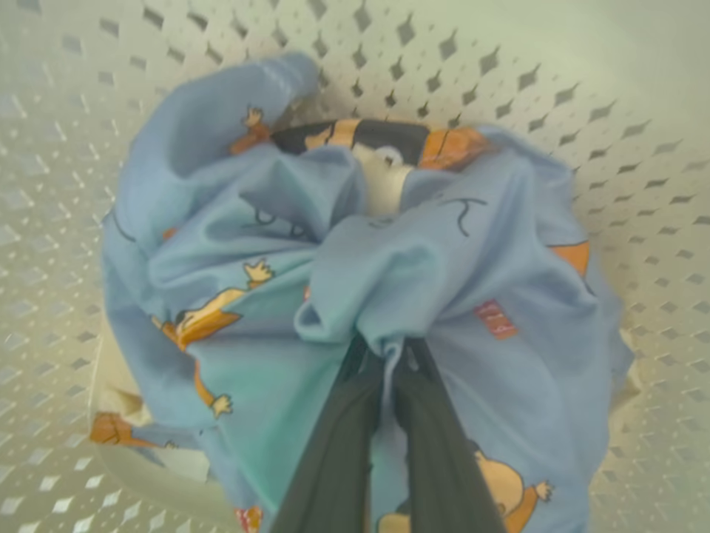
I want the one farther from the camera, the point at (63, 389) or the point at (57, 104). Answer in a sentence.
Ranking the point at (63, 389) and the point at (57, 104) by depth, the farther comes out as the point at (63, 389).
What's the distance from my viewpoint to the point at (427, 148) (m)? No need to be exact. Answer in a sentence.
The z-distance from the camera to the point at (427, 148) is 0.12 metres.
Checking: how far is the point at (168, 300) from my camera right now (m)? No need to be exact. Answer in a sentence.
The photo places the point at (168, 300) at a depth of 0.11 metres.
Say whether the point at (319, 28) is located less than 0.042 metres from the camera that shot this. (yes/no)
No
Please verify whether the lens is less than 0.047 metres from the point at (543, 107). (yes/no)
No
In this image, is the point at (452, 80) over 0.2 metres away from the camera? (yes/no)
No
